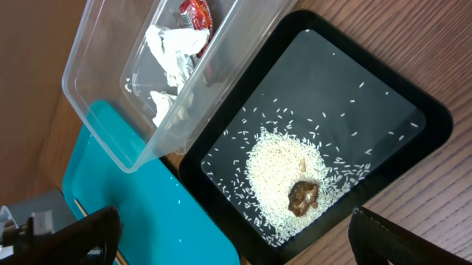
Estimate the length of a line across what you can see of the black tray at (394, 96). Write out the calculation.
Actual size ≈ 29.2 cm
Opposite edges: (240, 251), (378, 60)
Size in pixels = √((378 - 240)² + (251 - 60)²) = 236 px
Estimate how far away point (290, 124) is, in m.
0.298
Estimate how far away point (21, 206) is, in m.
0.535
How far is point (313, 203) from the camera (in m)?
0.294
